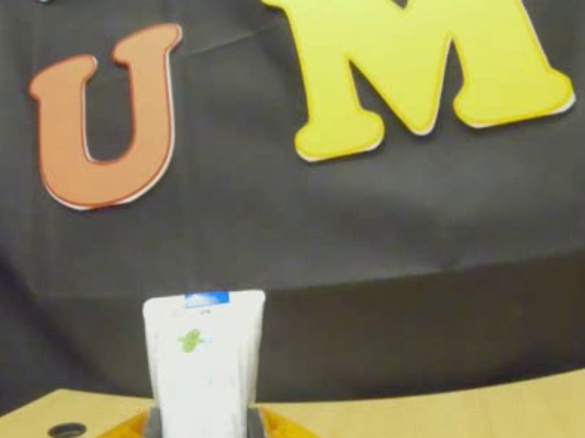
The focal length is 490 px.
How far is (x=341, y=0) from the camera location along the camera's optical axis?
0.59 metres

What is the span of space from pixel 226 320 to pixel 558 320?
1.638 feet

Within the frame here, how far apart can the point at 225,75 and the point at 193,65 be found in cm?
6.3

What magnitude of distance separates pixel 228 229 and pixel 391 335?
0.27m

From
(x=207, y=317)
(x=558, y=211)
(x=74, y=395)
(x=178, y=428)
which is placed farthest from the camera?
(x=74, y=395)

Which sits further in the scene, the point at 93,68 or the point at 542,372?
the point at 93,68

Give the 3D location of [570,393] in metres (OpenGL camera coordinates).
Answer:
(0.329, -0.227, -0.448)

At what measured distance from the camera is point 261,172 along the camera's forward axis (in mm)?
635

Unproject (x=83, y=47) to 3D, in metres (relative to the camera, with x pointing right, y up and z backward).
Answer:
(-0.377, 0.361, -0.766)

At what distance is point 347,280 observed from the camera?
580 millimetres

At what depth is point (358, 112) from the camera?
58.8 centimetres

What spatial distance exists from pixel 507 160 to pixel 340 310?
287mm

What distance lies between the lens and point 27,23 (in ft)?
2.70

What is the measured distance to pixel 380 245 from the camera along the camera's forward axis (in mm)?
572

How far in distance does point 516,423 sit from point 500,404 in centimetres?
5.5

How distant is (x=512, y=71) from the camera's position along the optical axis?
0.51 metres

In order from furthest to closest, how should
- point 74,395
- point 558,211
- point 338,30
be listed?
point 74,395 > point 338,30 > point 558,211

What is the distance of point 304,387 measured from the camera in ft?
1.98

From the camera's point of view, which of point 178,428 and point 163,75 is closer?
point 178,428

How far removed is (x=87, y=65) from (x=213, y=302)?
76.6 centimetres

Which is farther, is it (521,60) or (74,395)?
(74,395)

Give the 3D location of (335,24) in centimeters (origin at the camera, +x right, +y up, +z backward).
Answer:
(6.6, 29.3, -59.3)

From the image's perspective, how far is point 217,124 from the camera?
663 millimetres
